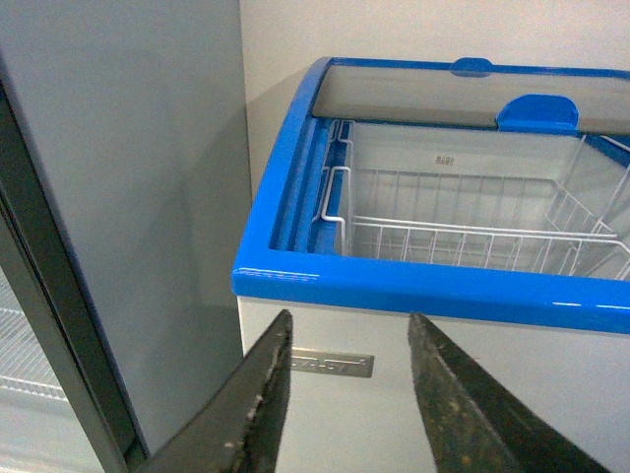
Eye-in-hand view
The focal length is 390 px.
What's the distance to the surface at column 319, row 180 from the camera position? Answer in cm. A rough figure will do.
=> 39 centimetres
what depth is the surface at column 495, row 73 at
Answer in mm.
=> 641 millimetres
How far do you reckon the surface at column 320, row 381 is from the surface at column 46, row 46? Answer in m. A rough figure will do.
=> 0.35 metres
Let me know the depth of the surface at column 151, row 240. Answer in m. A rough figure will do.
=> 0.50 metres
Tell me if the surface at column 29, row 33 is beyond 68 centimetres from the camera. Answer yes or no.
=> no
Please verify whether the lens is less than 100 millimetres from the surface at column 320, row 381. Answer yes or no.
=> no
